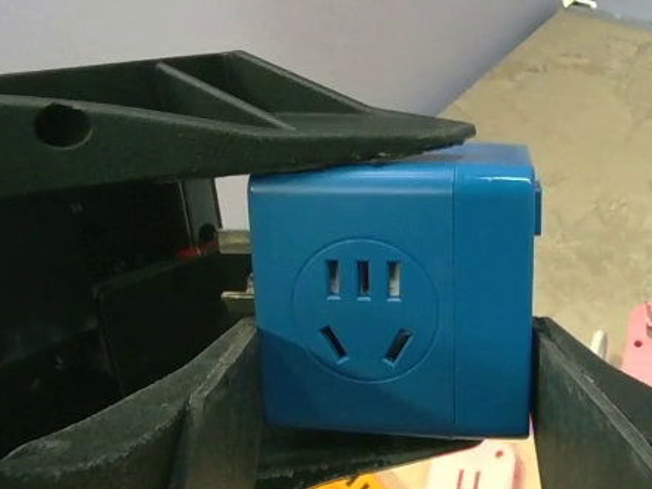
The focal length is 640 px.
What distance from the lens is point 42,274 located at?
155mm

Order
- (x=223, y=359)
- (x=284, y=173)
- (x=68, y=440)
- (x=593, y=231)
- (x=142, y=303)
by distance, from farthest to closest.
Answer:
(x=593, y=231), (x=142, y=303), (x=284, y=173), (x=223, y=359), (x=68, y=440)

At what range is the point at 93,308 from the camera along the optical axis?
0.541 ft

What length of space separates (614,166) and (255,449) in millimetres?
562

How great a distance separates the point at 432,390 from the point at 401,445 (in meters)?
0.030

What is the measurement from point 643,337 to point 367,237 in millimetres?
388

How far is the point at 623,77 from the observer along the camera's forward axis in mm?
655

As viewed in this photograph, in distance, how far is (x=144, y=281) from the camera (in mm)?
175

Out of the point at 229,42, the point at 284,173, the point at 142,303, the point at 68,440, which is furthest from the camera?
the point at 229,42

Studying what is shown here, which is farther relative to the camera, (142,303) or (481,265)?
(142,303)

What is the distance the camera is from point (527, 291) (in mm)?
122

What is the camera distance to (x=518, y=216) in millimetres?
121

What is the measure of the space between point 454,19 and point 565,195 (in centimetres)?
28.4

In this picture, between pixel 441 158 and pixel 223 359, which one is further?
pixel 441 158

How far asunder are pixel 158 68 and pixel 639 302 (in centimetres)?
45.1

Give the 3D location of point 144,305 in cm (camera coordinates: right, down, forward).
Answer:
(-4.6, 1.6, 17.5)

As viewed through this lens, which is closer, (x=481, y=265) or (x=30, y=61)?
(x=481, y=265)

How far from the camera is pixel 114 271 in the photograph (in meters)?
0.175

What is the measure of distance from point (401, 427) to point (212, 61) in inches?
4.24

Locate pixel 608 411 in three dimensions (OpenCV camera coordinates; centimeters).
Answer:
(3.7, 2.2, 8.1)

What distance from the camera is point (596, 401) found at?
8.5cm

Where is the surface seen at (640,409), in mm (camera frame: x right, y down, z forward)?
(42, 22, 82)

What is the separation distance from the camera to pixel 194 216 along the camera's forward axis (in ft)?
0.627
